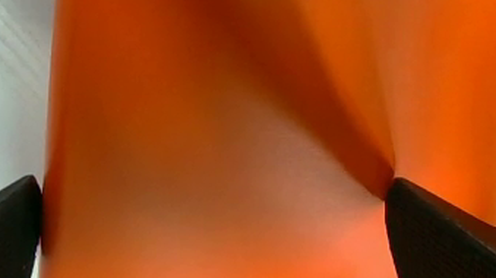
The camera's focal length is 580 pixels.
The off-center distance of the orange box @ (300,19) from the gripper centerline is 1.8 cm to the right.
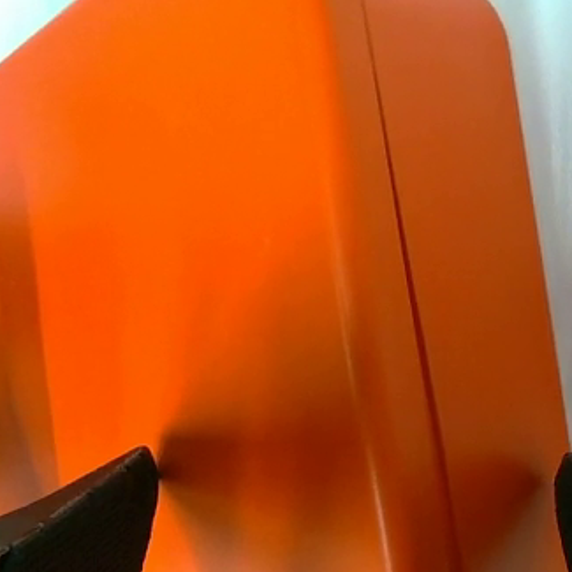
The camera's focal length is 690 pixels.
The off-center distance of the orange box @ (226,229) from the gripper centerline is 2.2 cm to the left.
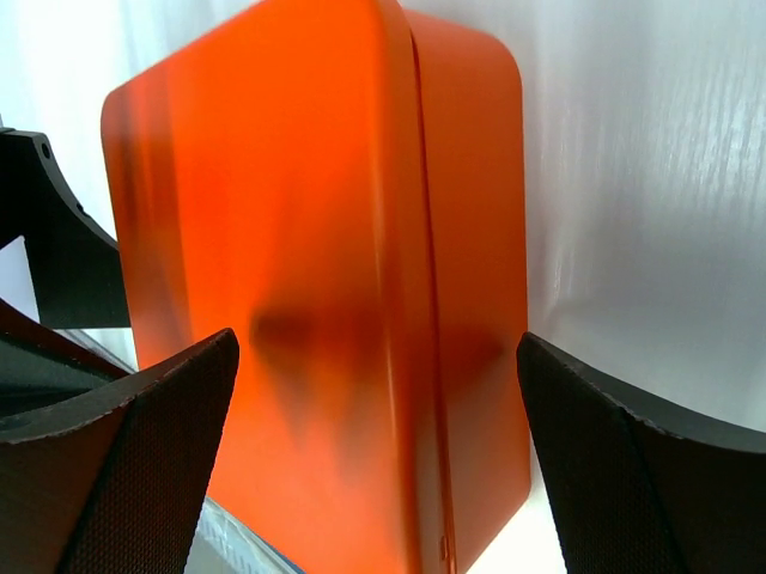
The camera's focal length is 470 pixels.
The off-center distance of the orange box @ (315,168) from the gripper centerline is 1.5 cm to the left.
